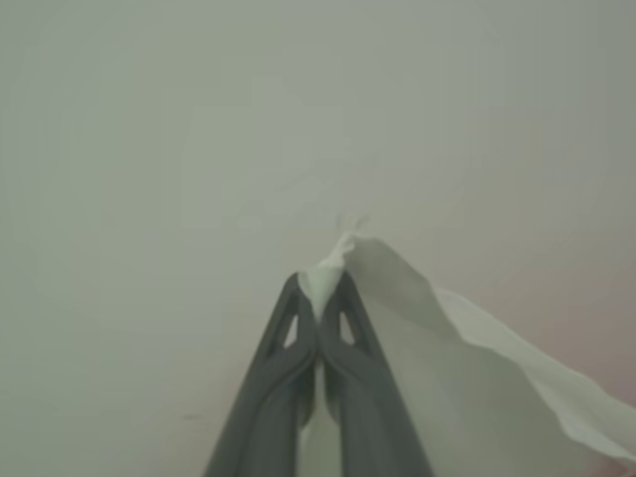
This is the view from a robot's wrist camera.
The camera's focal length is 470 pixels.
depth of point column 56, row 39 23.5 centimeters
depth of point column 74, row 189 24.9 centimeters
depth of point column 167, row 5 24.3 centimeters
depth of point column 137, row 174 25.5 centimeters
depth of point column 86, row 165 24.9 centimeters
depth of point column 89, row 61 24.1 centimeters
